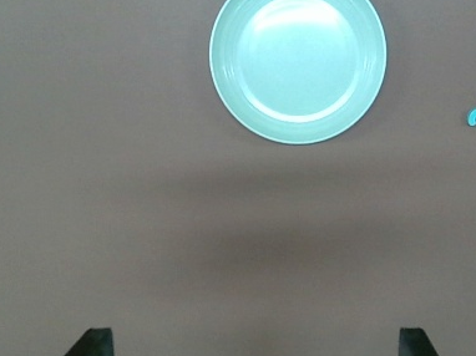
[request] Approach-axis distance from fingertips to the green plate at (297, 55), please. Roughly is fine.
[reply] 41cm from the fingertips.
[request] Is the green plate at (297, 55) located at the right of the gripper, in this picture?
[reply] yep
